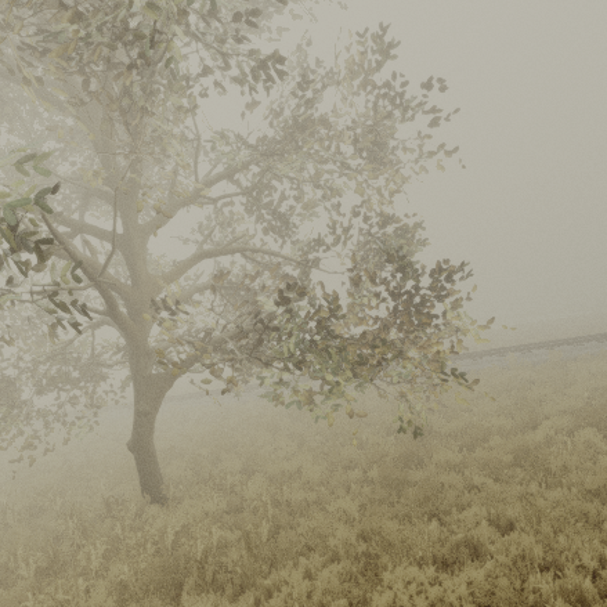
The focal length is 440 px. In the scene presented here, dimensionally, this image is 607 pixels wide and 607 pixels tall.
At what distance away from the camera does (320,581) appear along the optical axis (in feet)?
16.6

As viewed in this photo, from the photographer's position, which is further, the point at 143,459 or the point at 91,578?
the point at 143,459

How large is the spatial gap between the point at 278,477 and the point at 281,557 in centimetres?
309

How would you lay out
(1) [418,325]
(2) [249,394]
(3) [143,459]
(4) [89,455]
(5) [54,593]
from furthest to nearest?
(2) [249,394] > (4) [89,455] > (3) [143,459] > (1) [418,325] > (5) [54,593]

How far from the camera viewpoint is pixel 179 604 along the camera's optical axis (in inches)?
224

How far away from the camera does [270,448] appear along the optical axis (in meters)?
11.8

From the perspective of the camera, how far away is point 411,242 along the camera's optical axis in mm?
10477

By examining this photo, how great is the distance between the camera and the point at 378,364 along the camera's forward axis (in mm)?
7298

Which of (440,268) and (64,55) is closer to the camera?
(64,55)

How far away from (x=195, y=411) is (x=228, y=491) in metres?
12.7

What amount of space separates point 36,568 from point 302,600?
4.41 m

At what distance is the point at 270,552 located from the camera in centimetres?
599

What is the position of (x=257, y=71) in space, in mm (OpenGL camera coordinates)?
(-653, 3401, -6845)

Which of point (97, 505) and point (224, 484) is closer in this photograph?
point (224, 484)

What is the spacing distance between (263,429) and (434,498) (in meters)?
8.26

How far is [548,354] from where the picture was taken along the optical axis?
19.1 m

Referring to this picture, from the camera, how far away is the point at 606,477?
596 centimetres

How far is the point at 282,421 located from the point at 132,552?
9.03 meters

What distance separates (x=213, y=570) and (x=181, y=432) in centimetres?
1178

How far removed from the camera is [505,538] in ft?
17.4

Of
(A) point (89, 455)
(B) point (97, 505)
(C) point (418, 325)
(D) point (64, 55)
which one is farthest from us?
(A) point (89, 455)

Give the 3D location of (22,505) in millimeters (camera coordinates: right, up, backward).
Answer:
(-6826, -4983, -10803)

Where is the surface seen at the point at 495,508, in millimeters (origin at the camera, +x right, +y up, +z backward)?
(2758, -2947, -6022)
